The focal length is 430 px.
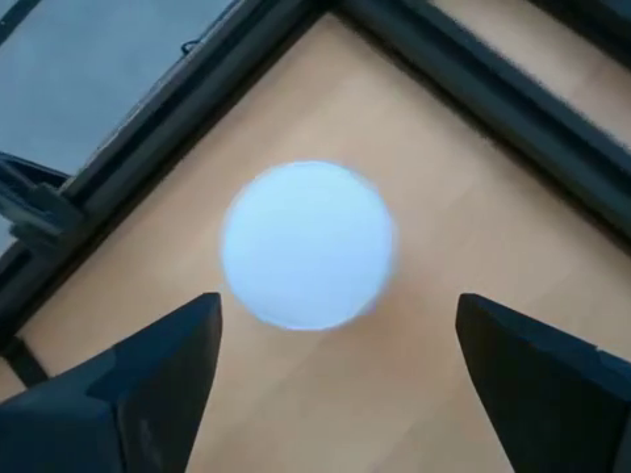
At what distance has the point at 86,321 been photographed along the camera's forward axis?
191 mm

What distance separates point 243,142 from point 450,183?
8.9cm

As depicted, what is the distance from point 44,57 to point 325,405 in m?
1.334

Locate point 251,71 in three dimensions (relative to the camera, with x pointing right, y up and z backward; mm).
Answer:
(-28, 71, -183)

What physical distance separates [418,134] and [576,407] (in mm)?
124

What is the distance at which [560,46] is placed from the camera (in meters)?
0.168

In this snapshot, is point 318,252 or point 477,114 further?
point 477,114

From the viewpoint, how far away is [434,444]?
16.0 centimetres

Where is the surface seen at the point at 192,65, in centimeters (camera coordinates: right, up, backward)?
(-5.0, 7.0, -17.3)

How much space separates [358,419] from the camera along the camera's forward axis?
16.6 cm

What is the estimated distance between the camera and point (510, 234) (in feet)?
0.538

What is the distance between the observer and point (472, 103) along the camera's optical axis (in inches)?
6.11

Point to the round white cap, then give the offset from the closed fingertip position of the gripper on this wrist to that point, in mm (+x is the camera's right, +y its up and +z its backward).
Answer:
[308, 246], offset (-10, 15, 0)

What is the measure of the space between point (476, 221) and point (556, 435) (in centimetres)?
10.1

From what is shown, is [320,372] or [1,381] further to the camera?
[1,381]

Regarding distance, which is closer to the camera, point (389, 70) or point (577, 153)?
point (577, 153)

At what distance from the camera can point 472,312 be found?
0.107 metres

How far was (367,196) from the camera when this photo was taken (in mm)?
108
